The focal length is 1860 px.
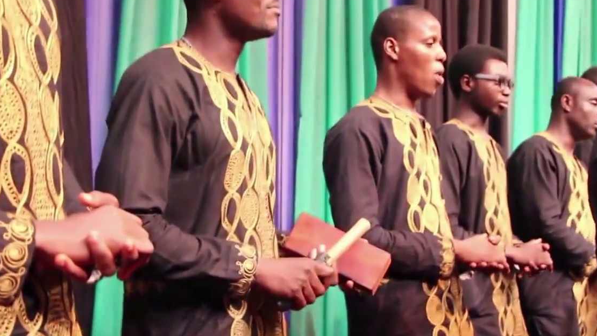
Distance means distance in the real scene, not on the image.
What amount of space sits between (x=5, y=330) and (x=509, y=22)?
7191 millimetres

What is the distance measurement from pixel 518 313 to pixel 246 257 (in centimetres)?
306

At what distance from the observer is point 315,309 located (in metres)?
6.89

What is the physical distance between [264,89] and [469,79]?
2.94 feet

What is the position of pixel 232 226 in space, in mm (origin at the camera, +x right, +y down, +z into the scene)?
(-127, 111, 3551)

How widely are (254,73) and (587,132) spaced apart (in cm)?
175

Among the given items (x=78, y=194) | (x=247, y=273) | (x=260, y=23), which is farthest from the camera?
(x=260, y=23)

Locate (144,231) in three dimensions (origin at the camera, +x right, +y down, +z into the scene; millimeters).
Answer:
(-195, 80, 2365)

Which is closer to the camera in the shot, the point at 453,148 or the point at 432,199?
the point at 432,199

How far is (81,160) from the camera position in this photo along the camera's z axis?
5.04 metres

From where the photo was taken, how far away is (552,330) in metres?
6.82

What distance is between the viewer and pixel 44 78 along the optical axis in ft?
8.17

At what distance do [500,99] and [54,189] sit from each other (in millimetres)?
4636

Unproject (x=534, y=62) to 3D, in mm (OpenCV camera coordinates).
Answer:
(1188, -530, 9386)

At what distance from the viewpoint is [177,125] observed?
3540mm

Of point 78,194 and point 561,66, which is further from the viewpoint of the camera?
point 561,66

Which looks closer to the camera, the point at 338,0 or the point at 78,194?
the point at 78,194

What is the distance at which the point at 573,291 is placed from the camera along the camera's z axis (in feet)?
22.9

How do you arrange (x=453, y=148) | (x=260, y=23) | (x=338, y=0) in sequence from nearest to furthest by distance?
(x=260, y=23) → (x=453, y=148) → (x=338, y=0)

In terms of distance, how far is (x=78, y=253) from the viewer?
217 cm

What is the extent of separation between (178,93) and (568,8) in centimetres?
639

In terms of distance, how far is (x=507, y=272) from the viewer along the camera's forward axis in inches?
230

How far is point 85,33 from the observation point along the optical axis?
5261 mm
